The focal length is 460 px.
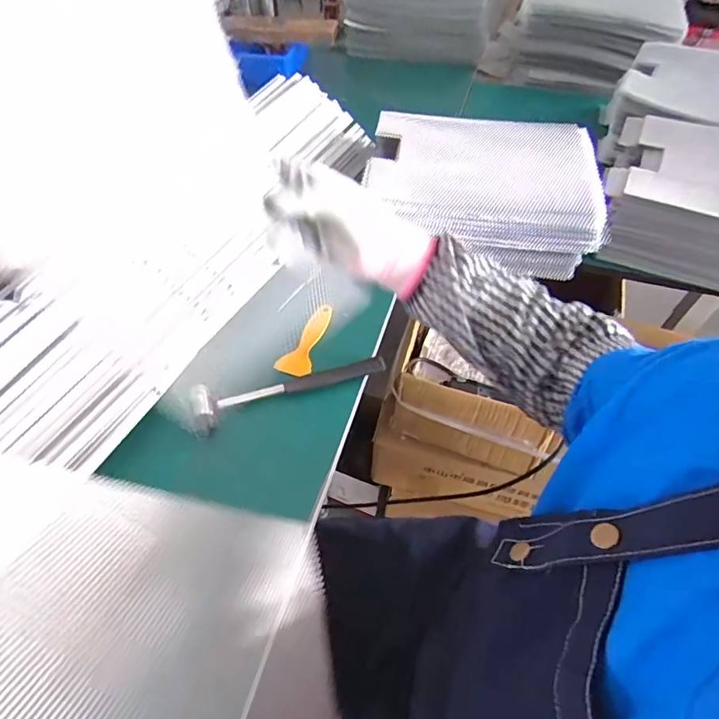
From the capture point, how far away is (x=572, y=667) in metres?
0.240

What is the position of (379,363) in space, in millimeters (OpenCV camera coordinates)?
(26, 5, 614)

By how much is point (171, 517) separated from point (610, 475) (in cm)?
34.1

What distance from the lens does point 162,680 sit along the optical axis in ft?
1.043

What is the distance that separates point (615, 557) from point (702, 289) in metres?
0.621

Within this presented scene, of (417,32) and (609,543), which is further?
(417,32)

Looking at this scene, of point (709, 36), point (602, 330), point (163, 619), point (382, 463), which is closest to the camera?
point (163, 619)

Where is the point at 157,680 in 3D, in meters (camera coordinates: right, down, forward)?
(-0.139, 0.220, 0.317)

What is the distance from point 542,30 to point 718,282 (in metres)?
0.698

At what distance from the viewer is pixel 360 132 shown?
862 millimetres

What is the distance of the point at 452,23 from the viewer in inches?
41.23

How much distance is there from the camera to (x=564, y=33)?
95.9cm

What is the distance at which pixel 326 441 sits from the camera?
0.607 meters

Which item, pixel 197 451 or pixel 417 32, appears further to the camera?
pixel 417 32

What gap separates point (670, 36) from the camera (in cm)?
86.2

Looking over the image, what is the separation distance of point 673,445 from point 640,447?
0.021m

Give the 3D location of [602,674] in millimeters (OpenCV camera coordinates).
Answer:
(122, 158, 229)

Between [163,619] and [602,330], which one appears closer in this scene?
[163,619]

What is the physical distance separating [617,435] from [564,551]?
3.22 inches

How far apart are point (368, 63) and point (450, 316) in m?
1.014

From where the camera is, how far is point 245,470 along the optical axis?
58.4 cm

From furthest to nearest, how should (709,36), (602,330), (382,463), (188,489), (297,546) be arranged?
(709,36) > (382,463) > (188,489) > (297,546) > (602,330)

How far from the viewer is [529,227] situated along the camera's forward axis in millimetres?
652
